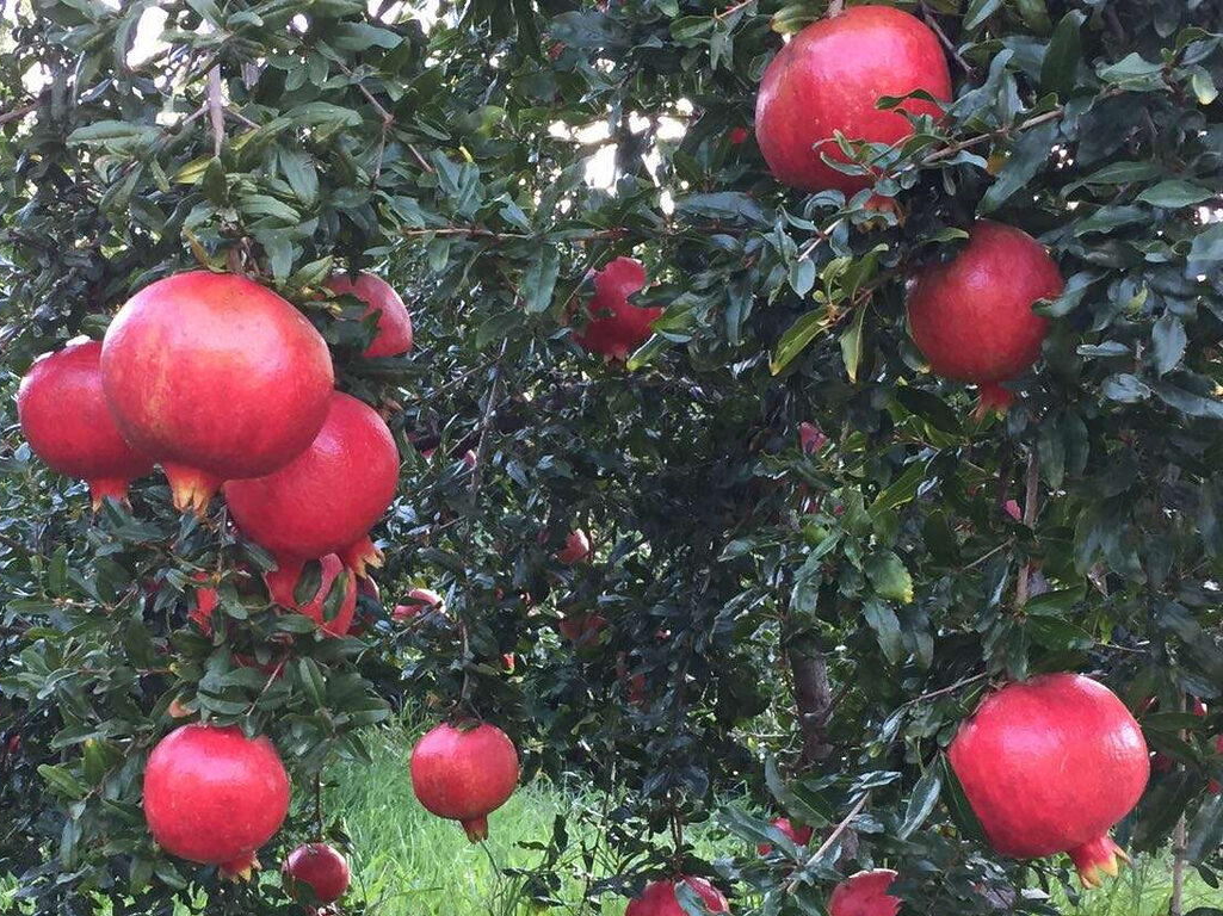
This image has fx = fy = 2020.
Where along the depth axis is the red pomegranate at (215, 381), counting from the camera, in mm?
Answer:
863mm
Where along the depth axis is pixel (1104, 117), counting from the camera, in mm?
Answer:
898mm
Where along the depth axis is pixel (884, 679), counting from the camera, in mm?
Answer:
1073mm
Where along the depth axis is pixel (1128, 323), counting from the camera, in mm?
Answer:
853mm
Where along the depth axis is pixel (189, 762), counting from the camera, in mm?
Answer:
959mm
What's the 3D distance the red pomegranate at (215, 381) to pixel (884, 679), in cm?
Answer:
41.3cm
